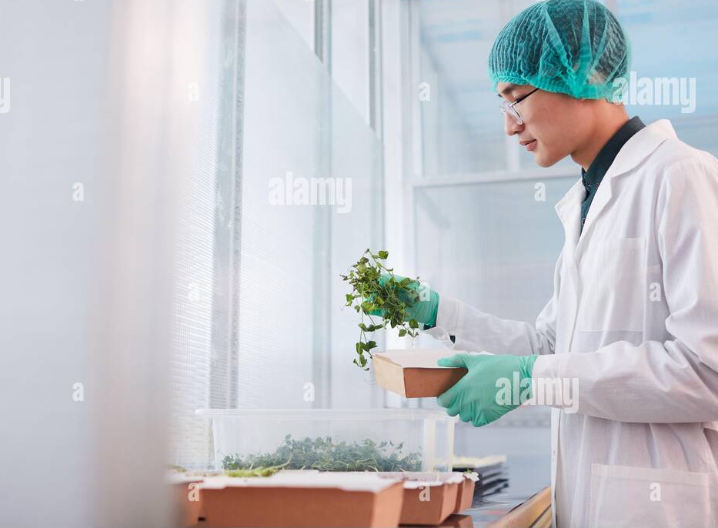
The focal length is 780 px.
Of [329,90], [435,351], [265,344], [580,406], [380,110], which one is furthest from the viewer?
[380,110]

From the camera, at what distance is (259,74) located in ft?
5.73

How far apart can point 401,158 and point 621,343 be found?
2610 mm

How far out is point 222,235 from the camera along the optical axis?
149 cm

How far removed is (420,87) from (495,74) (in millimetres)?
2318

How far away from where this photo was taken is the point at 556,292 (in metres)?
1.55

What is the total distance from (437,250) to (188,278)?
2.38 meters

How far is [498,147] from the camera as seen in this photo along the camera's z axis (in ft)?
11.9

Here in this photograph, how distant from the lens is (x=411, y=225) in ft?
11.9

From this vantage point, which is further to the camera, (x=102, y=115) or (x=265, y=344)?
(x=265, y=344)

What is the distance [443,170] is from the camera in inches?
145

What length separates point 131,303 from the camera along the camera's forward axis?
37.5 inches

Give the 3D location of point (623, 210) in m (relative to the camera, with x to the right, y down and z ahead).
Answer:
(0.43, -0.09, 1.29)

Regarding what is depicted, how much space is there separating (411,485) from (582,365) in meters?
0.30

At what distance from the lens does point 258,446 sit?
4.08 ft

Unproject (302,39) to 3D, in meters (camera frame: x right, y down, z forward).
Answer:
(-0.16, -0.62, 2.11)

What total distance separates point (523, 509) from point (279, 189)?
2.89 feet

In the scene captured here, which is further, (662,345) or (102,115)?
(662,345)

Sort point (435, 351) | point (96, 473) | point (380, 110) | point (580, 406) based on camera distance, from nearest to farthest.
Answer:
1. point (96, 473)
2. point (580, 406)
3. point (435, 351)
4. point (380, 110)

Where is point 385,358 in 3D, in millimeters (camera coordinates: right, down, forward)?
(42, 149, 1254)

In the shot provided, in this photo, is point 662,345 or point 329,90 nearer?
point 662,345

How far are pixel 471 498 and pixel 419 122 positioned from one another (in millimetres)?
2675

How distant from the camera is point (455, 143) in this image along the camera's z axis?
369cm
